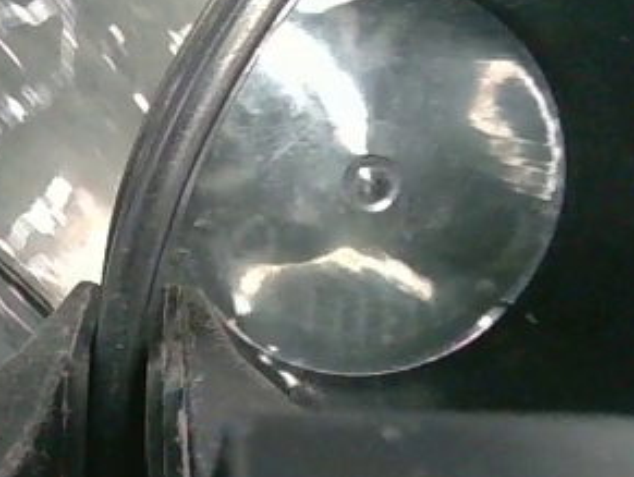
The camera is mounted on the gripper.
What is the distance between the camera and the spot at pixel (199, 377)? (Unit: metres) 0.097
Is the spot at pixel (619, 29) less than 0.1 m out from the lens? no
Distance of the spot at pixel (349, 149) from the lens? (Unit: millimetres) 223
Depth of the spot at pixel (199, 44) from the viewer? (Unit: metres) 0.116
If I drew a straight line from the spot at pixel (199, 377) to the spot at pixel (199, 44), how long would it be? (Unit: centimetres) 4.7
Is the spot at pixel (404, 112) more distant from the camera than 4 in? yes
